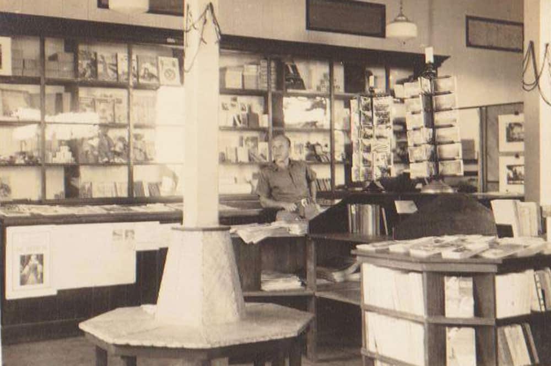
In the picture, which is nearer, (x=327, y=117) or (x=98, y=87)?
(x=98, y=87)

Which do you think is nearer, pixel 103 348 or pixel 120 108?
pixel 103 348

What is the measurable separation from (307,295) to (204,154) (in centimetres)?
225

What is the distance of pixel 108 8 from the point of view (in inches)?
291

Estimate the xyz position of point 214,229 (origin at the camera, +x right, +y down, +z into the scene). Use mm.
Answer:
(-267, 204, 3053)

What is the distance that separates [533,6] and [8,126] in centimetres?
480

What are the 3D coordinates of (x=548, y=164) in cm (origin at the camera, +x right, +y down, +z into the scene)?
(218, -15, 562)

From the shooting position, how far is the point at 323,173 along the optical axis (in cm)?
865

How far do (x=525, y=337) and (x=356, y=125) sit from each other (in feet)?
9.64

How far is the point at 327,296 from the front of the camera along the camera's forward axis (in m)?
4.98

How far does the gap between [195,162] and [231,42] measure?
15.5 ft

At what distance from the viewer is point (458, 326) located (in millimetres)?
3480

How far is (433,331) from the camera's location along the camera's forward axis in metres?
3.46

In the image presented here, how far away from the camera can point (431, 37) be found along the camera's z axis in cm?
1018

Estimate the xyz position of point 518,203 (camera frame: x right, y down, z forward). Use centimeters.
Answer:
(159, 13, 460)

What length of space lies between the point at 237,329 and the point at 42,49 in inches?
182

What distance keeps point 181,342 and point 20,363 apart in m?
2.91

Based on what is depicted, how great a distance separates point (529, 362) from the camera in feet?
11.8

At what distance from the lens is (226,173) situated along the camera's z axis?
796cm

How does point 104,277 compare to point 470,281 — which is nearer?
point 470,281

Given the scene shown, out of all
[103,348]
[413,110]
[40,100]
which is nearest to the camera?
[103,348]

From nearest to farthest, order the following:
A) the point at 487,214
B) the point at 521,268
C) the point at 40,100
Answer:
the point at 521,268
the point at 487,214
the point at 40,100

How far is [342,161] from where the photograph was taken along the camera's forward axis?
8586mm
